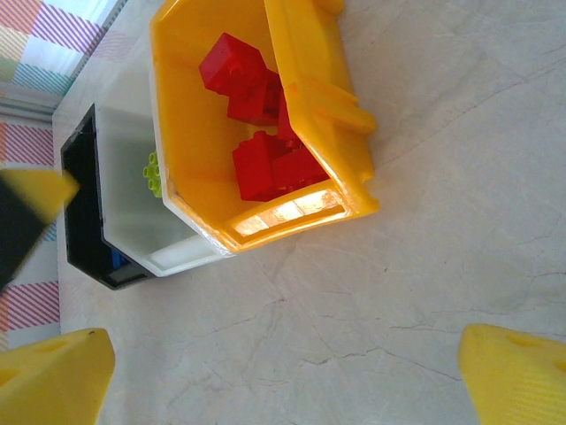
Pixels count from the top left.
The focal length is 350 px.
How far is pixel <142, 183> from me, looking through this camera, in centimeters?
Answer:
35.4 cm
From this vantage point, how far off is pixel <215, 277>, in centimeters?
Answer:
33.0 cm
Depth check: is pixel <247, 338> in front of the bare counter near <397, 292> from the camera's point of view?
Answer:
No
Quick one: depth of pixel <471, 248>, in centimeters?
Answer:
17.7 cm
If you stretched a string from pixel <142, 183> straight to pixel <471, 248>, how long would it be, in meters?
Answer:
0.300 m
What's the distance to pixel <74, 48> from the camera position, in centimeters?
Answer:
60.6 cm
